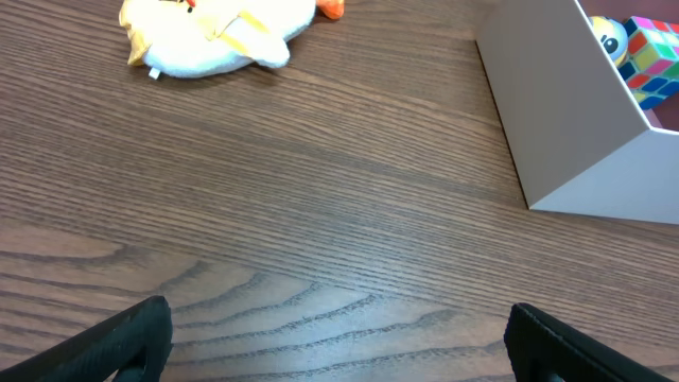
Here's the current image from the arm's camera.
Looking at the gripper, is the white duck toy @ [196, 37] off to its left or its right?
Left
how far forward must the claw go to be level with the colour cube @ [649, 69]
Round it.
Approximately 25 centimeters
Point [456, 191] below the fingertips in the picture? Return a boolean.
False
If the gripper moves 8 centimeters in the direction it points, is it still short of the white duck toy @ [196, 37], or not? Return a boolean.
True
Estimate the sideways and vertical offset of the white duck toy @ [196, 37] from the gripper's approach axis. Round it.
Left 9 centimeters / up 6 centimeters
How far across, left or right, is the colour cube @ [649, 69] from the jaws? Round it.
Right 27 centimeters
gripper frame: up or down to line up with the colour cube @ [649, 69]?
Up
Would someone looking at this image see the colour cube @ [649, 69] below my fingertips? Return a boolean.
False
